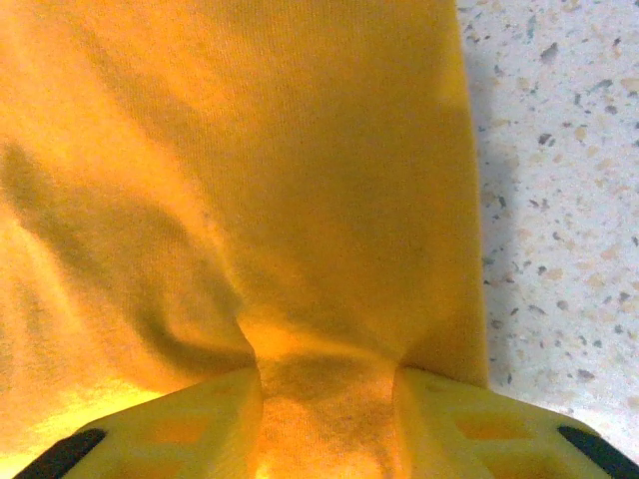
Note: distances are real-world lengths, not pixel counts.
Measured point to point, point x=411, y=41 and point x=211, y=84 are 4.4 centimetres apart.
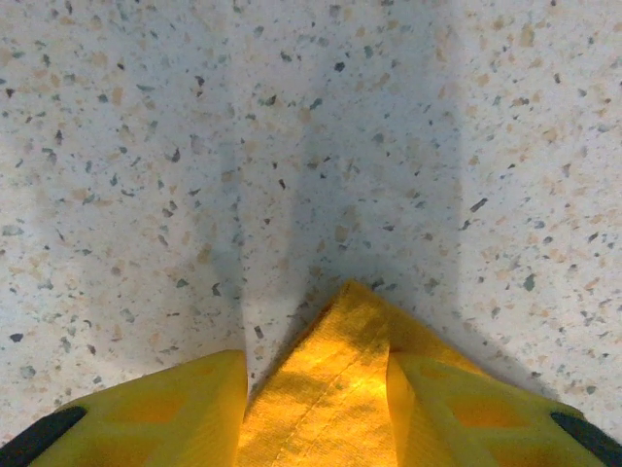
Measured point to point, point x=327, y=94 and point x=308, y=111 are 0.6 centimetres apart.
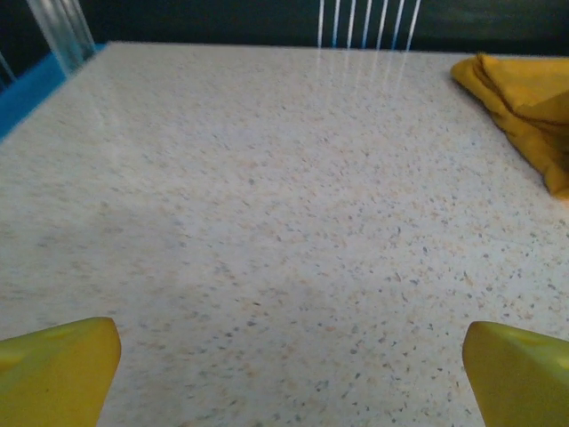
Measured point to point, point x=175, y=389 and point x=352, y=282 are 10.4 centimetres apart.
